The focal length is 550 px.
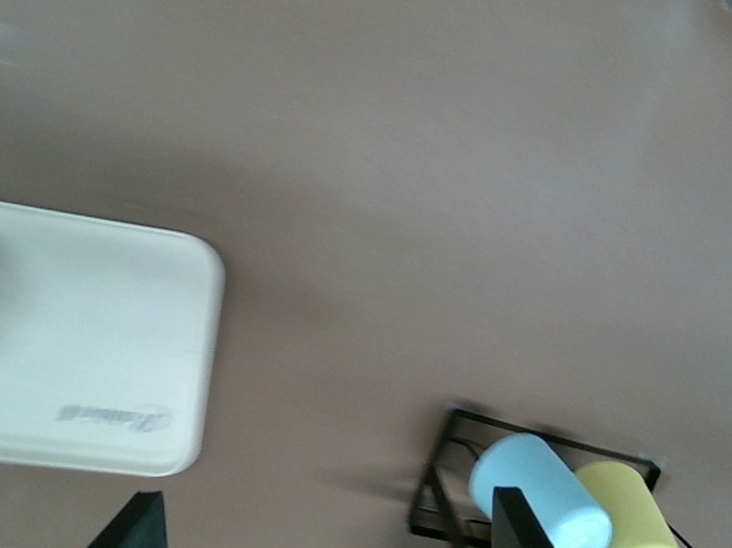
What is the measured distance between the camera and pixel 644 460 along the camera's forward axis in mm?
553

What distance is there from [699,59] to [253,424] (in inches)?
19.91

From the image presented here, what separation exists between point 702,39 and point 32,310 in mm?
609

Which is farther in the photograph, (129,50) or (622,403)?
(622,403)

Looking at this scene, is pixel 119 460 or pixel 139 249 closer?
pixel 139 249

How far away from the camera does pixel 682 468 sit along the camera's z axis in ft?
1.84

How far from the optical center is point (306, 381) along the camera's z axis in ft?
1.63

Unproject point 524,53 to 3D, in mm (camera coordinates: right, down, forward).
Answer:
(131, -182, 459)

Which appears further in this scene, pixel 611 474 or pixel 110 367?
pixel 110 367

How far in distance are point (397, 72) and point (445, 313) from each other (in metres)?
0.21

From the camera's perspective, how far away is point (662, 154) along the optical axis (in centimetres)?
49.0

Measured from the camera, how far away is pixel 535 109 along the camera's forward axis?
1.540 feet

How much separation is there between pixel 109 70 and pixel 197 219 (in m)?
0.13

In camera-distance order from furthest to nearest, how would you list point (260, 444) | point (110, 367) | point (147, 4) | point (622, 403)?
1. point (622, 403)
2. point (260, 444)
3. point (110, 367)
4. point (147, 4)

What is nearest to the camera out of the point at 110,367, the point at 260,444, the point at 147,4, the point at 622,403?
the point at 147,4

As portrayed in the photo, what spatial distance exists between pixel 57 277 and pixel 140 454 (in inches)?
6.74

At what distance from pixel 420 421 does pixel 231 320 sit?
19.8 cm

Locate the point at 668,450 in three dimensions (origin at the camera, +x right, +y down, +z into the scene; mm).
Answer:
(309, 180, 555)

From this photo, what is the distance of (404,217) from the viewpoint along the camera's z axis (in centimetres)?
47.6

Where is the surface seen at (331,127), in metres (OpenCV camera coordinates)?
(-0.028, -0.119, 0.454)

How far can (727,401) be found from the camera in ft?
1.81

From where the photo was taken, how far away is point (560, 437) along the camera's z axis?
1.758 feet

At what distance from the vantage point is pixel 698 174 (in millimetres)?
498
